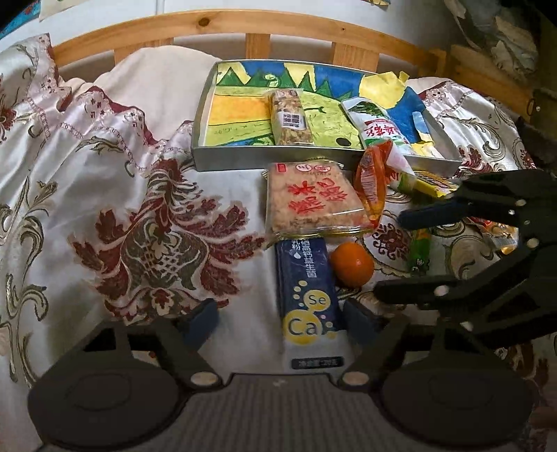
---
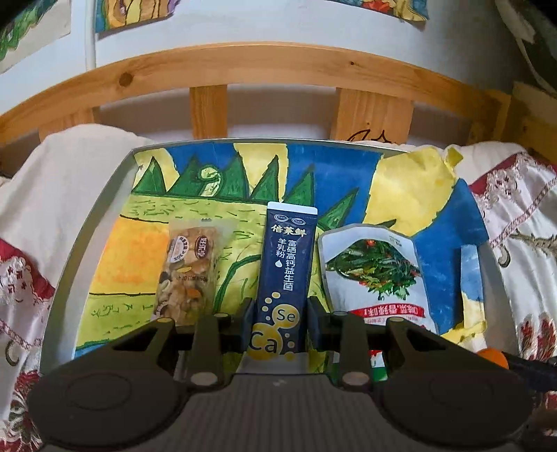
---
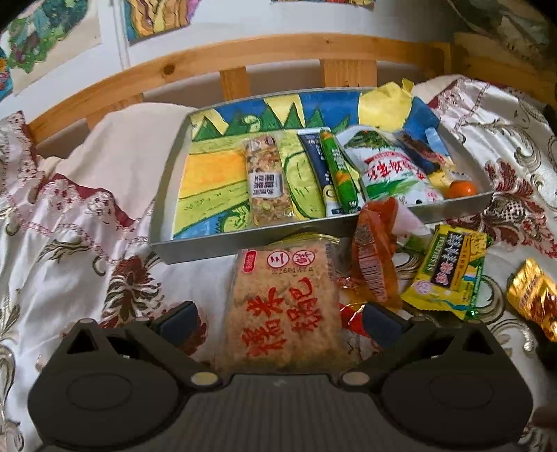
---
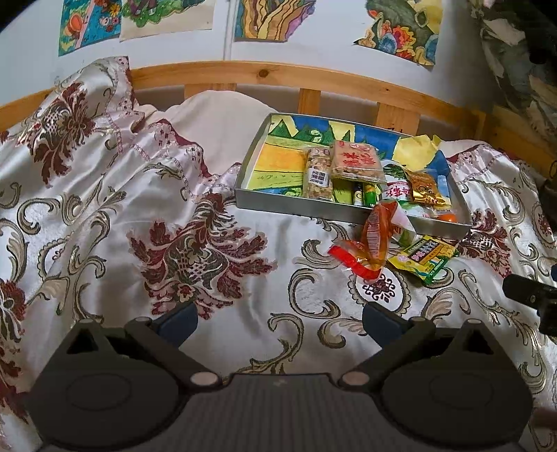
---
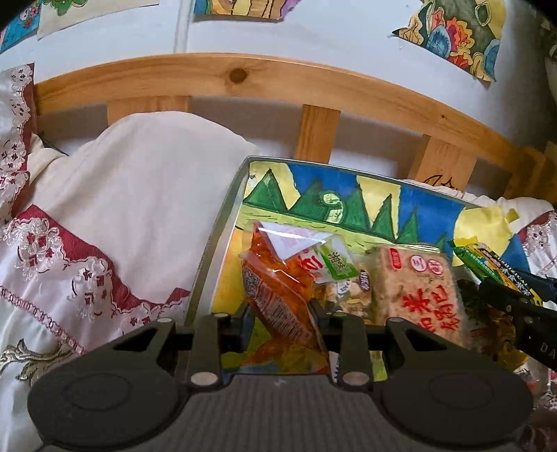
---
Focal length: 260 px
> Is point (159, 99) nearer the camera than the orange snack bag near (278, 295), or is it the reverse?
The orange snack bag near (278, 295)
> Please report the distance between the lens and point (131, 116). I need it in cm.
About 22.3 cm
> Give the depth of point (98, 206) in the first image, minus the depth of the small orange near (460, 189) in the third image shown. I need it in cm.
-4.0 cm
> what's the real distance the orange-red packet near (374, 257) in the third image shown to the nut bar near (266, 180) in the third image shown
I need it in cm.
About 12.2 cm
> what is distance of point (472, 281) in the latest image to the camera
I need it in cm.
About 20.7 cm
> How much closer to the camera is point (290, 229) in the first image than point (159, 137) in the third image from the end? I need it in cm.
13.9 cm
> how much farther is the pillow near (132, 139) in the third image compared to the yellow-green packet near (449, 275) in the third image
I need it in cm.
About 15.7 cm
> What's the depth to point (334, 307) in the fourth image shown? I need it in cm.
About 23.5 cm
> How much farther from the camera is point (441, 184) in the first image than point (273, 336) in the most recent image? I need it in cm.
10.1 cm
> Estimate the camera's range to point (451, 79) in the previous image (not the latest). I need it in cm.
About 49.9 cm
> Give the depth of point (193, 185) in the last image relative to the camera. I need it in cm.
About 24.3 cm
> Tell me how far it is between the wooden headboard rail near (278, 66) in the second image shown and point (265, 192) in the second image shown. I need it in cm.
About 16.2 cm
